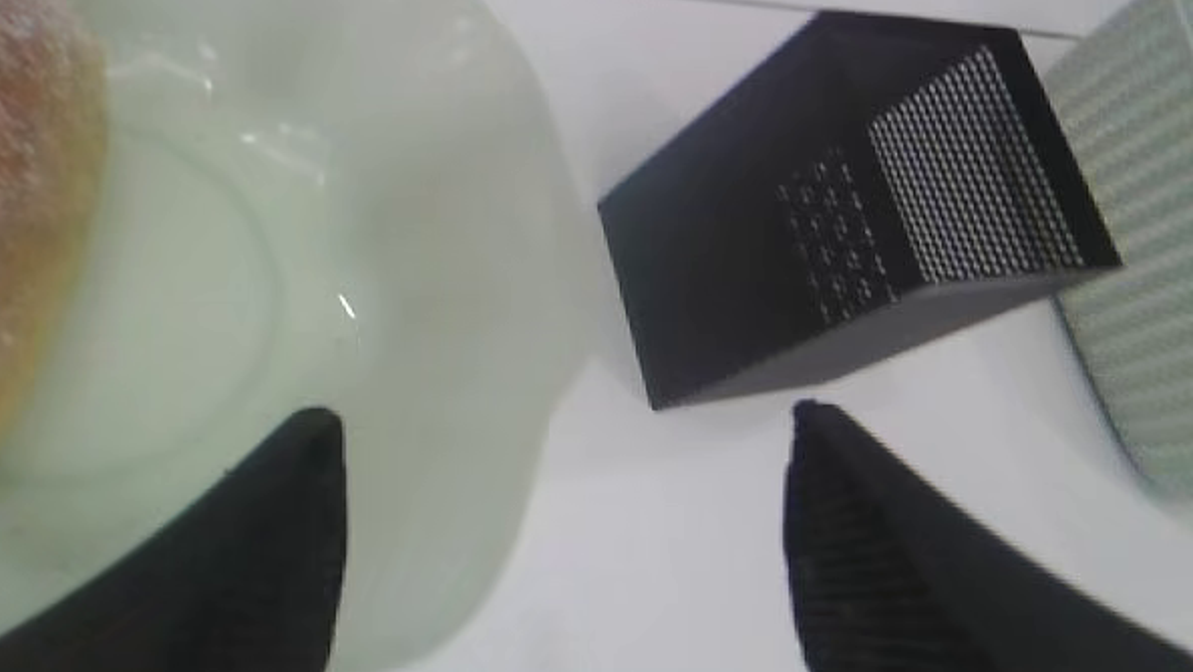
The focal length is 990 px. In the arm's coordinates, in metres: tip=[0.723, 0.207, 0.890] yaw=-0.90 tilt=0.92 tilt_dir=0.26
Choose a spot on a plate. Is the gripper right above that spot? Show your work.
Plate: pixel (341, 218)
Spot straight below the gripper: (287, 577)
Gap right in the picture: about 0.001 m
Gap up in the picture: about 0.090 m
Picture right, in the arm's axes = (cos(yaw), sin(yaw)) = (cos(-0.90), sin(-0.90)) = (0.622, -0.783)
Picture up, in the arm's axes = (-sin(yaw), cos(yaw)) = (0.783, 0.622)
Move = gap right * picture right + gap up * picture up = 0.001 * (0.622, -0.783) + 0.090 * (0.783, 0.622) = (0.071, 0.055) m
Goal = tip + move = (0.723, 0.207) + (0.071, 0.055) = (0.794, 0.262) m
Length of the move = sqrt(0.071^2 + 0.055^2) = 0.090 m
Lined up (within 0.02 m)? 0.090 >= 0.02, so no
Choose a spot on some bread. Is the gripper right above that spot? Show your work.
Bread: pixel (7, 79)
Spot straight below the gripper: (287, 577)
Gap right in the picture: about -0.078 m
Gap up in the picture: about 0.088 m
Picture right, in the arm's axes = (cos(yaw), sin(yaw)) = (cos(-0.90), sin(-0.90)) = (0.622, -0.783)
Picture up, in the arm's axes = (-sin(yaw), cos(yaw)) = (0.783, 0.622)
Move = gap right * picture right + gap up * picture up = -0.078 * (0.622, -0.783) + 0.088 * (0.783, 0.622) = (0.020, 0.116) m
Goal = tip + move = (0.723, 0.207) + (0.020, 0.116) = (0.743, 0.323) m
Length of the move = sqrt(0.020^2 + 0.116^2) = 0.118 m
Lined up (within 0.02 m)? 0.118 >= 0.02, so no
